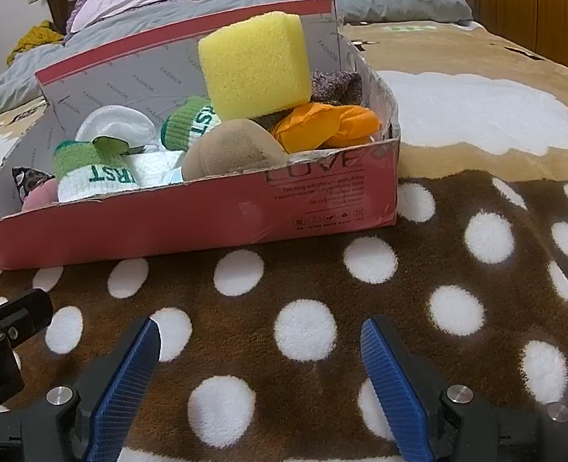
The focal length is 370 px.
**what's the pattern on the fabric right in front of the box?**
It has white polka dots on a dark brown background.

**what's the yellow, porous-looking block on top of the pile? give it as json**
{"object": "sponge"}

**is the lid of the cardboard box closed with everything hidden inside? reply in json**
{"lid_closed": false, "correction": "the box is open and the items in it are visible"}

**What is the depth value of the red box at (201, 224) in cm?**
18.0

**need distance the red box at (201, 224) to pixel (226, 82)
Give it in cm.**
8.9

